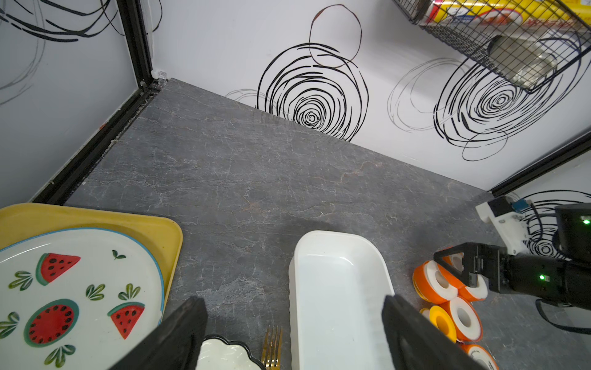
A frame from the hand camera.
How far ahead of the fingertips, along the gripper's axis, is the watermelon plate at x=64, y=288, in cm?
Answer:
10.4 centimetres
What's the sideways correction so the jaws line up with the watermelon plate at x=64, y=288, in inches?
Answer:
left by 10.6 inches
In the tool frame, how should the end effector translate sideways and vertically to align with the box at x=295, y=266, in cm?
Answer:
right by 0.4 centimetres, then down by 14.4 centimetres
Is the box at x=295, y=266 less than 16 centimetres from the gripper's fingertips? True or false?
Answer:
false
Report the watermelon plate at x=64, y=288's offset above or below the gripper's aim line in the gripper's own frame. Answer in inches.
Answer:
down by 4.8 inches
